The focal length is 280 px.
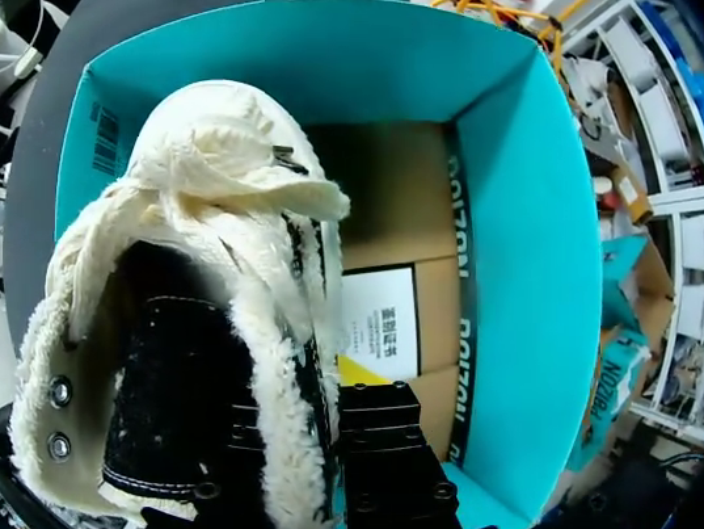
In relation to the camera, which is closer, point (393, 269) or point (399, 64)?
point (399, 64)

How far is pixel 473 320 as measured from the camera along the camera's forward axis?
23.8cm

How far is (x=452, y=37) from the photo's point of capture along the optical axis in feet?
0.393

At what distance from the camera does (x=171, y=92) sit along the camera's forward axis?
0.413 feet

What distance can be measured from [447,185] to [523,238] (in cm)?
10.4

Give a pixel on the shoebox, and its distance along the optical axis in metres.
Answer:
[497,211], 0.201 metres

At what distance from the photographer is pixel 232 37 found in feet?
0.329

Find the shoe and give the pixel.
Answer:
(237,184)

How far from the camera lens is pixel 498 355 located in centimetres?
20.6

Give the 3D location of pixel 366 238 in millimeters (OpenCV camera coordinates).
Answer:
(13, -24, 248)

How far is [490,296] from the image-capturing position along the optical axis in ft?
0.709

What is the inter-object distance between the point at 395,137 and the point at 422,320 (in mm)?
179

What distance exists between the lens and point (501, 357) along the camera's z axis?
0.667 feet

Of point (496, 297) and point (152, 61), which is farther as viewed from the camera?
point (496, 297)

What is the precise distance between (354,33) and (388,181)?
0.479 ft

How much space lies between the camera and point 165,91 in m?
0.123

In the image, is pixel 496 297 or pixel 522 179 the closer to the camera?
pixel 522 179

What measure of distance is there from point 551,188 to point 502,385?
16.3cm

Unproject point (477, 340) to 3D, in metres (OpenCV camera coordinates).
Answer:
(0.118, 0.070, 0.233)
